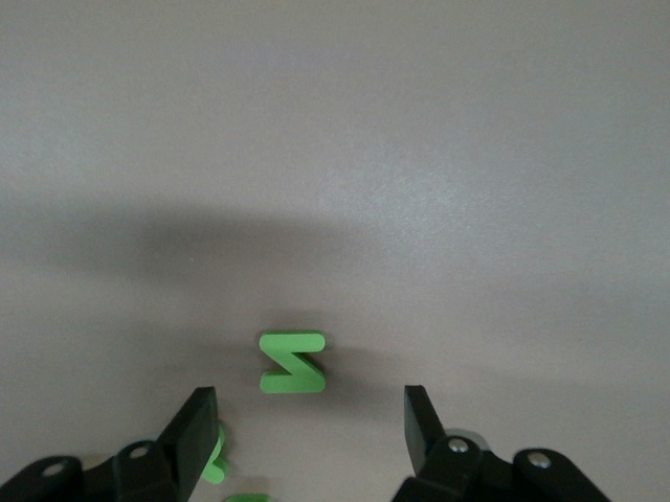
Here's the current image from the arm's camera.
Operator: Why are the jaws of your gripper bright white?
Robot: They aren't white; the jaws of my gripper are black.
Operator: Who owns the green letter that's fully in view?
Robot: I can't tell who owns it from the photo.
Operator: Checking: how far is the green zigzag letter @ 292,362 from pixel 650,52? Use a full sentence.
Robot: The distance from the green zigzag letter @ 292,362 to pixel 650,52 is 23.5 centimeters.
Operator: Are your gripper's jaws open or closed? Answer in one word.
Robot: Open
Operator: At what distance from the camera does the green zigzag letter @ 292,362 appear? Use a full sentence.
Robot: The green zigzag letter @ 292,362 appears at a camera distance of 19.7 centimeters.
Operator: Camera-to-pixel 191,183 range? Tell me briefly.
Robot: Pixel 191,183 sits 19.6 centimeters from the camera.
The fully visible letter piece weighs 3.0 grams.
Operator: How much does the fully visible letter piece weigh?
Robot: 3.0 grams
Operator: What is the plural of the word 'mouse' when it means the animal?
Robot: Mice
